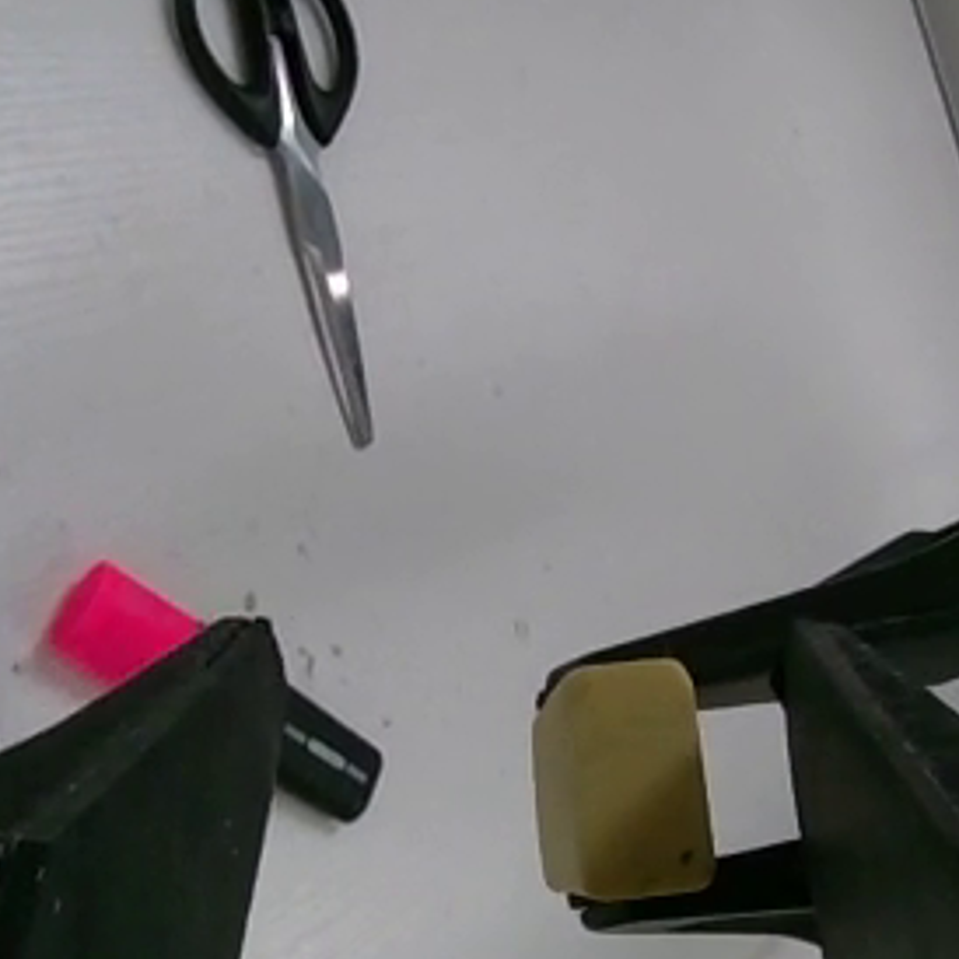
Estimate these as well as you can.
Query: Test: the tiny tan block width greater than 3 centimetres?
Result: no
Query: Please report the distance between the lens and the tiny tan block.
Result: About 13.0 centimetres.
